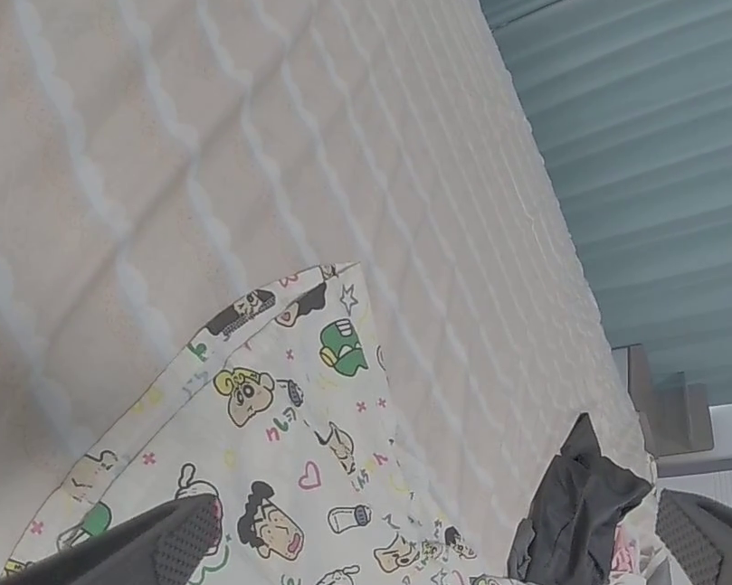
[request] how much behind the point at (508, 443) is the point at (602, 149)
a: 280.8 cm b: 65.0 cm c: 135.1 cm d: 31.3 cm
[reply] b
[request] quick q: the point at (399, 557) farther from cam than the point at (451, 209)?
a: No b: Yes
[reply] a
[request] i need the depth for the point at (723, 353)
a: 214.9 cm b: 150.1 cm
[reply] b
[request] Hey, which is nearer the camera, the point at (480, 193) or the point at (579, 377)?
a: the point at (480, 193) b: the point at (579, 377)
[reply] a
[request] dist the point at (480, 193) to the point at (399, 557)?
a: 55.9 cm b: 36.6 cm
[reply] a
